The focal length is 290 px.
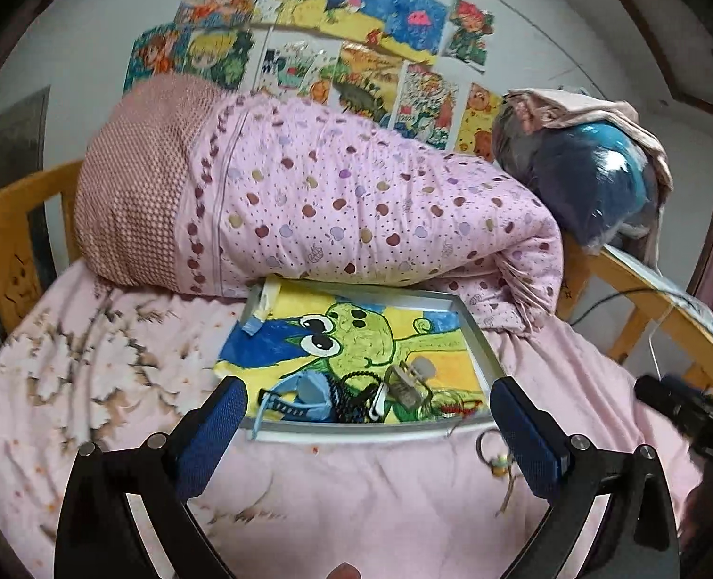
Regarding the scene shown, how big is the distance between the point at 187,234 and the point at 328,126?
0.293 m

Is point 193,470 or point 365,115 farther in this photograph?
point 365,115

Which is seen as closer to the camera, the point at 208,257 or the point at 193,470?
the point at 193,470

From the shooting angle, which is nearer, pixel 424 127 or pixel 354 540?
pixel 354 540

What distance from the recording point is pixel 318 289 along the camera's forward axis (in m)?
0.462

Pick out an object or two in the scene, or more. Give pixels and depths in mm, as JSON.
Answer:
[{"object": "blue strap", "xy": [289, 405], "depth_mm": 257}]

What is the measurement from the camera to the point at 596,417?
11.79 inches

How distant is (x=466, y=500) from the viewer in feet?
0.726

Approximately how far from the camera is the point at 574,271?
52.5 cm

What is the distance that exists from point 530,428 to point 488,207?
0.405 m

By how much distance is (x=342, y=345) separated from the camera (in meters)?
0.400

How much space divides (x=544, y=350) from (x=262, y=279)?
50.7cm

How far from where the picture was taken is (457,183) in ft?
1.403

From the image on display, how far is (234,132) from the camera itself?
37.2 cm

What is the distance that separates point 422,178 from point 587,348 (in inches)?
18.49

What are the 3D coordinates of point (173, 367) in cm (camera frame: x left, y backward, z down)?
(22.4, -29.2, 9.3)

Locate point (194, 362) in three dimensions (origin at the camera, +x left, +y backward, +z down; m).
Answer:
(0.201, -0.310, 0.089)

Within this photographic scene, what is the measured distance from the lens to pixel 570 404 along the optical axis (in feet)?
1.092
